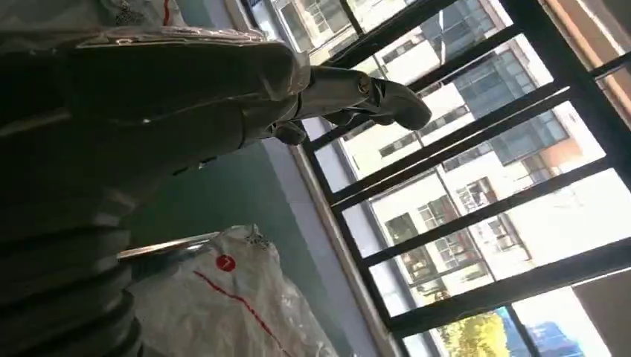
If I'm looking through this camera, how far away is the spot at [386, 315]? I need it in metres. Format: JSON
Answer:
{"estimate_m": 2.20}
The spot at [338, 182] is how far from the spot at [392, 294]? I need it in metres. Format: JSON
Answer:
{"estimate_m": 0.89}
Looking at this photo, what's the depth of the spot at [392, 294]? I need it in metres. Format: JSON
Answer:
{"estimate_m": 2.27}
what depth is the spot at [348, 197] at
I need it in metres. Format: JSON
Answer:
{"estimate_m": 2.37}
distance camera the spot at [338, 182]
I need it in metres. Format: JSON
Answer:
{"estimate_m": 2.39}
